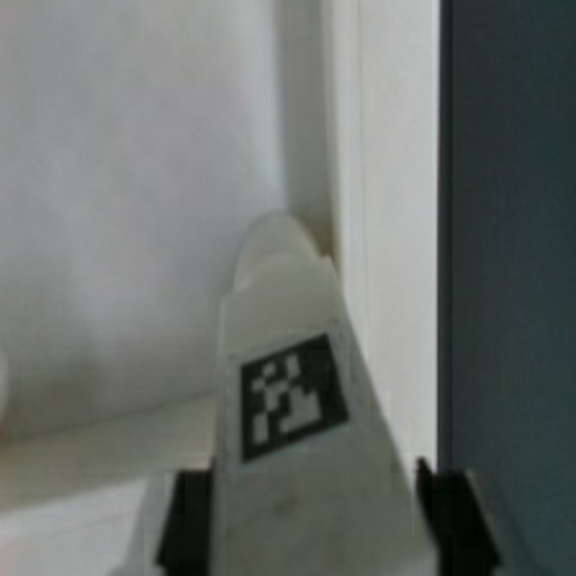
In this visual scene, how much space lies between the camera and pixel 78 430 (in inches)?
5.86

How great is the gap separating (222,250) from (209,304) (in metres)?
0.012

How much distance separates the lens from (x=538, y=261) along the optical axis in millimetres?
151

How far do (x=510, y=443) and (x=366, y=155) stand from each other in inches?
4.11

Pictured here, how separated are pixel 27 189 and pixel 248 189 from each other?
0.072m

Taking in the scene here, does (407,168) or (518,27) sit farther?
(518,27)

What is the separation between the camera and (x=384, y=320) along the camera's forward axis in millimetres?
121

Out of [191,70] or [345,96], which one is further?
[191,70]

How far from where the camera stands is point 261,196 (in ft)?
0.454

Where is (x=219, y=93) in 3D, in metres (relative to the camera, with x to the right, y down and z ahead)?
(-0.023, -0.034, 0.131)

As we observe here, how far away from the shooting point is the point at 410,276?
119 mm

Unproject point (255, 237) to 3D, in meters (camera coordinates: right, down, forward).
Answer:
(-0.012, -0.009, 0.136)

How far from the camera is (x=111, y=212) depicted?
5.39 inches

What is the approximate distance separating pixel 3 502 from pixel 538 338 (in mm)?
192

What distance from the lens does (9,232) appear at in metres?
0.137

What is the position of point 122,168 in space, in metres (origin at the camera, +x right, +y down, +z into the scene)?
(-0.056, -0.021, 0.134)

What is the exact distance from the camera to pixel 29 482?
0.443 feet

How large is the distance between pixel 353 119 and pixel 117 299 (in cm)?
8.9

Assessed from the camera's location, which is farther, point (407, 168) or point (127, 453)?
point (127, 453)

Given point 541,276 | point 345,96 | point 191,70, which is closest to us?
point 345,96

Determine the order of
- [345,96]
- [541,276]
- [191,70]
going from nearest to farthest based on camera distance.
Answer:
[345,96], [191,70], [541,276]

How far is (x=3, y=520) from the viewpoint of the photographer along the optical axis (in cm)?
12.9

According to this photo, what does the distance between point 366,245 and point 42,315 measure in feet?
0.368
